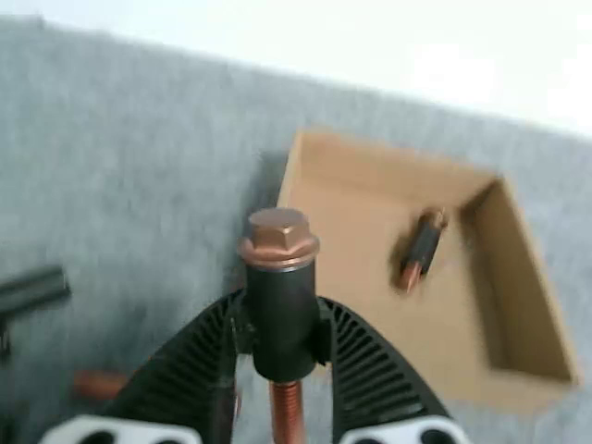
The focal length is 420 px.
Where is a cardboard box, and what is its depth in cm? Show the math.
Location: (477, 327)
Edges: (369, 143), (487, 405)
Size in pixels = √((487 − 369)² + (405 − 143)²) = 287 px
Physical size ≈ 17.5 cm
Depth = focal length × physical size / size in pixels = 420 × 17.5 / 287 = 25.6 cm
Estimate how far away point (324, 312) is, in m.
0.118
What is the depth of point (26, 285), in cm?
19.9
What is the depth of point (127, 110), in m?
0.336
